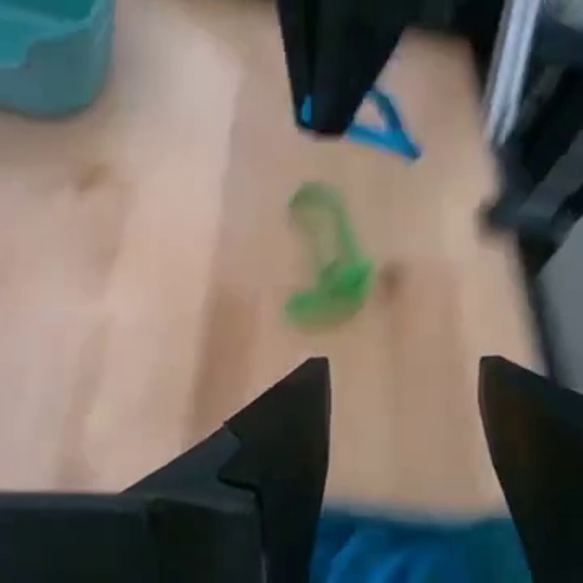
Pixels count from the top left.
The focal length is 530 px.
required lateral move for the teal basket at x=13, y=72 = left
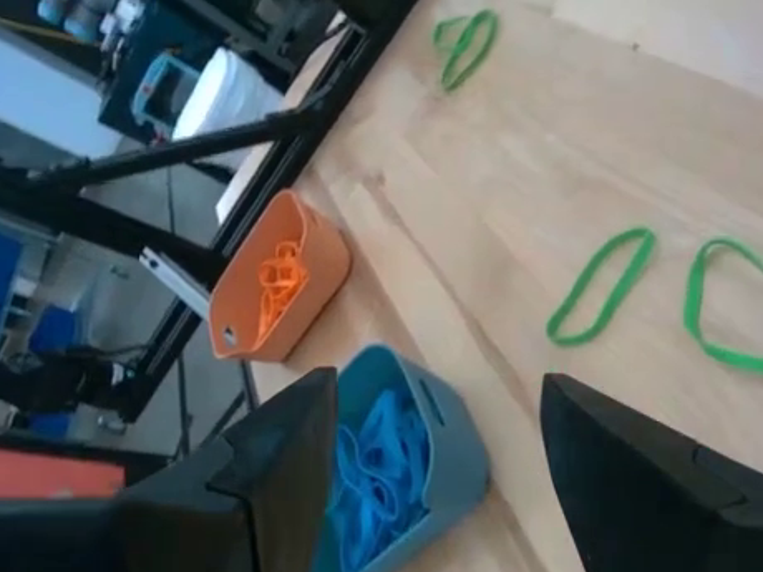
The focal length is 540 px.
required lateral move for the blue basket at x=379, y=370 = left
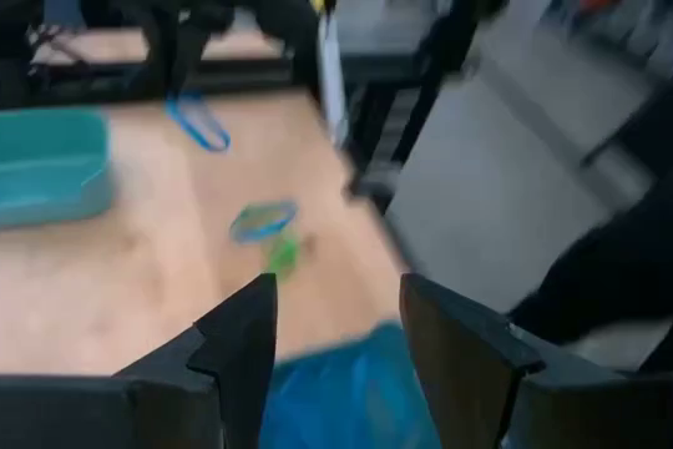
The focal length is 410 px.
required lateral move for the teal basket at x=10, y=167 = left
